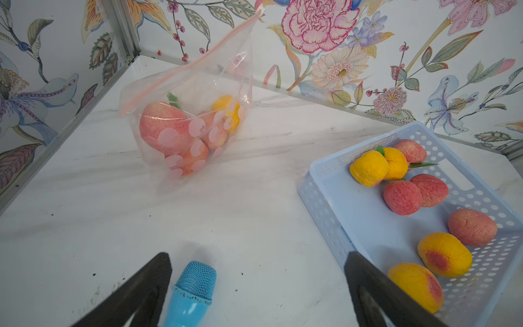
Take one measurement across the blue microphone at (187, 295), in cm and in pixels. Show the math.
True span ≈ 4.5 cm
Edge pixels: (172, 292), (211, 302)
Apparent span = sqrt((211 - 172)^2 + (302 - 292)^2) = 40 px
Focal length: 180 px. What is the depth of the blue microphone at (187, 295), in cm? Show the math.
Depth = focal length * true span / apparent span = 180 * 4.5 / 40 = 20.2 cm
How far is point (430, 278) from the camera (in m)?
0.250
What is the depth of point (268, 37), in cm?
42.6
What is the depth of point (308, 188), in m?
0.299
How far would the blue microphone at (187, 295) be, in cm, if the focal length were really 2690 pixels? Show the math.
Depth = focal length * true span / apparent span = 2690 * 4.5 / 40 = 302.6 cm
